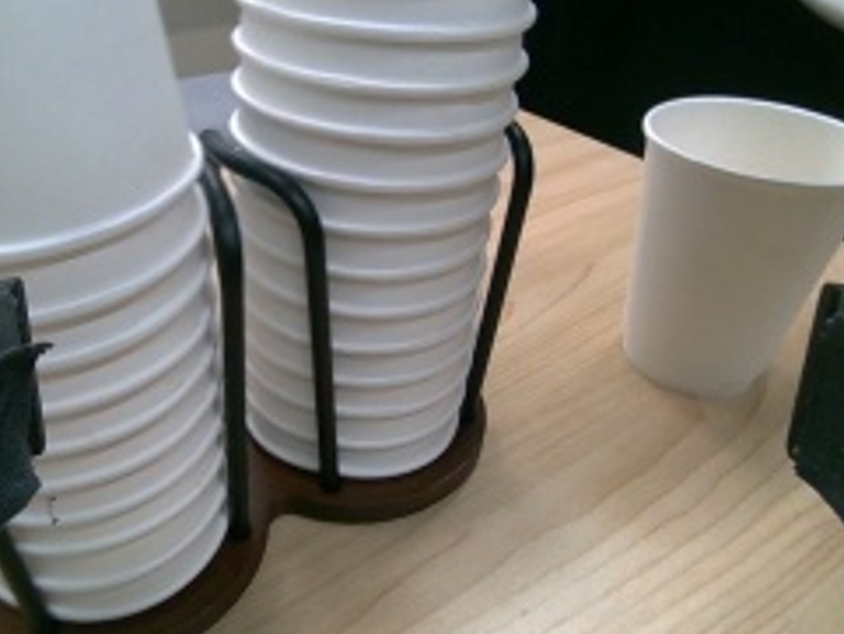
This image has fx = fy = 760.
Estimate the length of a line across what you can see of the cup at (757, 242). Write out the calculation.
True span ≈ 12.6 cm
Endpoints: (742, 390), (773, 101)
Span in the image = √((773 − 742)² + (390 − 101)²) = 291 px
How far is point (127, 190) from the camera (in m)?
0.164
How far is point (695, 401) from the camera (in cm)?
32.8
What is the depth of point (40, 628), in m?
0.216
